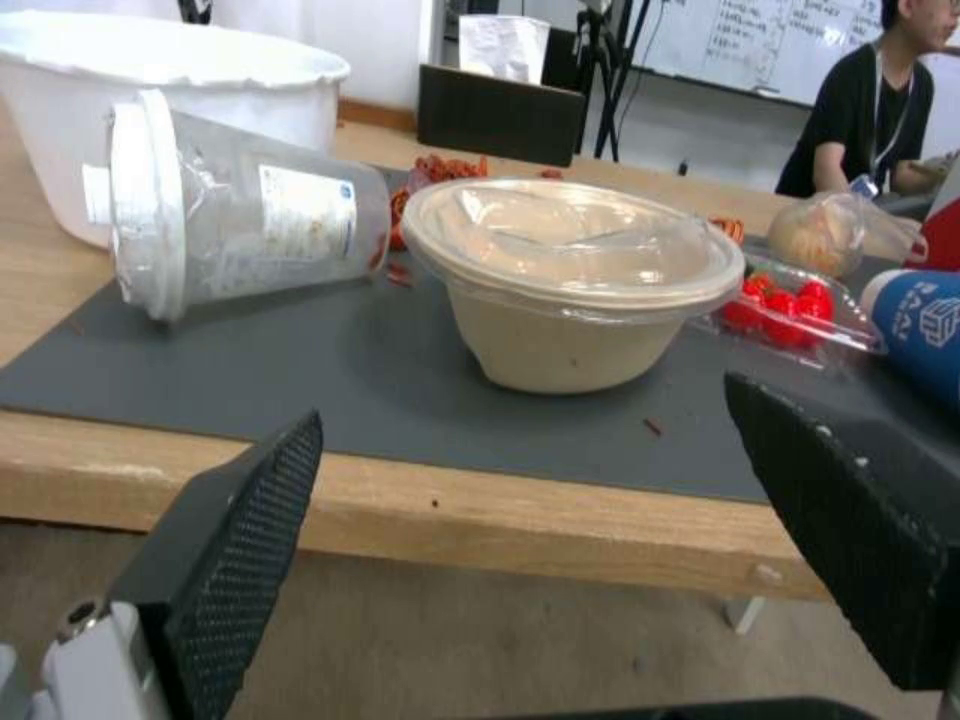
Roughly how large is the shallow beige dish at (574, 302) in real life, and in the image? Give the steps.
Actual size: about 13.4 cm
Endpoints: (574, 184), (574, 392)
Size in pixels = 392 - 184 = 208 px
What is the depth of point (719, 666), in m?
1.09
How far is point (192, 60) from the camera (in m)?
0.43
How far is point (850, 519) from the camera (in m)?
0.08
